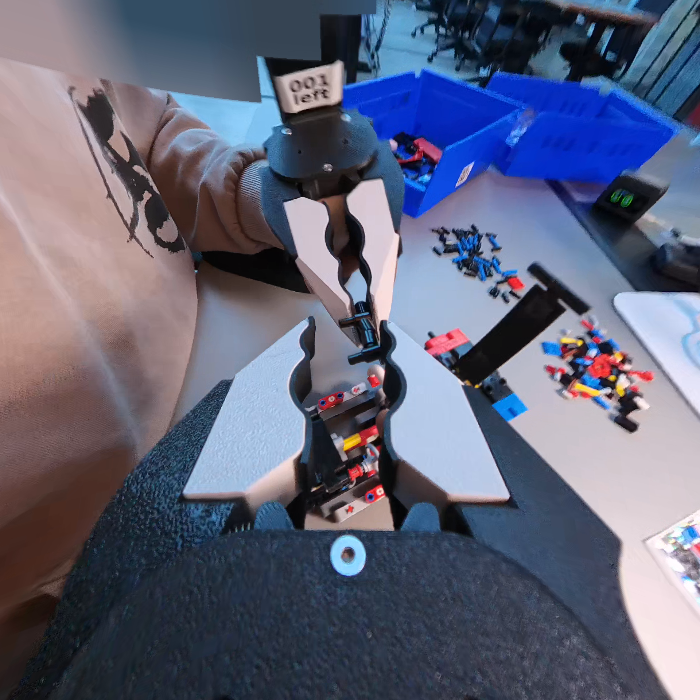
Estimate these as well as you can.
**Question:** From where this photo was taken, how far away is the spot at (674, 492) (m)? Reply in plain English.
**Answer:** Measured from the camera, the spot at (674, 492) is 0.254 meters away.

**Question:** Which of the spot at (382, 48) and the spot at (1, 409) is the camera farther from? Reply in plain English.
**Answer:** Seen from the camera, of the spot at (382, 48) and the spot at (1, 409) the further one is the spot at (382, 48).

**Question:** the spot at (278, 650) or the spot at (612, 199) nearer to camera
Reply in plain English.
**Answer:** Of the spot at (278, 650) and the spot at (612, 199), the camera is closer to the spot at (278, 650).

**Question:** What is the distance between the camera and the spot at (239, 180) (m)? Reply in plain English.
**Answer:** Along the camera's viewing axis, the spot at (239, 180) is 0.275 meters out.

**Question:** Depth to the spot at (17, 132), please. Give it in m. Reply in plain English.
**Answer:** Seen from the camera, the spot at (17, 132) lies at a depth of 0.148 meters.

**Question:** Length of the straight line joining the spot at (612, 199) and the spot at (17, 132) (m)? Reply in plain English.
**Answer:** The spot at (612, 199) and the spot at (17, 132) are 0.748 meters apart.

